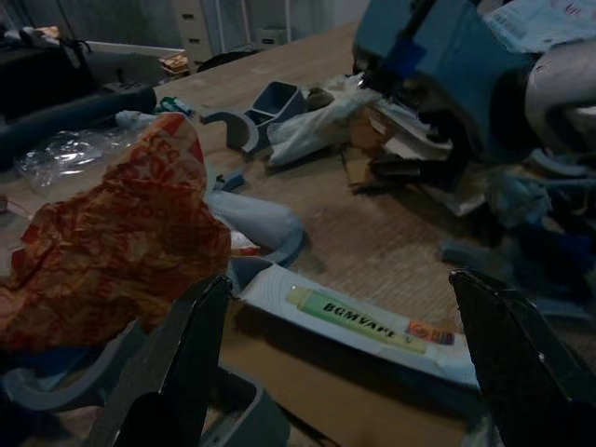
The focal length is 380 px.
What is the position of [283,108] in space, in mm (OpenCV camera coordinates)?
(-19, -118, 394)

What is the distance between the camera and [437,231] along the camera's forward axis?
27.6 centimetres

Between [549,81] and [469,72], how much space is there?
1.53 inches

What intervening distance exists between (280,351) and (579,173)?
0.27m

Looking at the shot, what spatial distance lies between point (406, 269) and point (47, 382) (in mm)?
218

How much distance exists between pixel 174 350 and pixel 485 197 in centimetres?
25.3

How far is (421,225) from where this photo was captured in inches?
11.07

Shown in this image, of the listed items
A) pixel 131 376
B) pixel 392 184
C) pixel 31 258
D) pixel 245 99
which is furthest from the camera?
pixel 245 99

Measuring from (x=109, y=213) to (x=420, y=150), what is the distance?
21.4 cm

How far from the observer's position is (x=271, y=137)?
1.181ft

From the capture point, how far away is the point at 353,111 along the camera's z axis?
32.9 centimetres

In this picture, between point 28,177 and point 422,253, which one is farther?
point 28,177

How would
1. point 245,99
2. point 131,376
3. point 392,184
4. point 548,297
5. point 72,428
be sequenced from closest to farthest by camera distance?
point 131,376
point 72,428
point 548,297
point 392,184
point 245,99

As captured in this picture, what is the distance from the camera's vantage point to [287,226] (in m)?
0.26

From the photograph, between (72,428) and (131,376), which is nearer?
(131,376)

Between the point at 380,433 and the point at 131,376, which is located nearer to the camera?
the point at 131,376

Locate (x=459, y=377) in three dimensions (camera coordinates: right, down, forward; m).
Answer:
(0.067, 0.066, 0.159)

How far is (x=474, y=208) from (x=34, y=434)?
11.78 inches

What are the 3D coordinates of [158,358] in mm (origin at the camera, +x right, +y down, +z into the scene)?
(-26, 25, 69)

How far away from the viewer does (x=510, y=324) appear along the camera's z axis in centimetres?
7.8

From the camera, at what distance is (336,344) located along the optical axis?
0.635 feet

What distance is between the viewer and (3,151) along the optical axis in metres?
0.40

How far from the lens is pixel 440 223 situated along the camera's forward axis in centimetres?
28.2
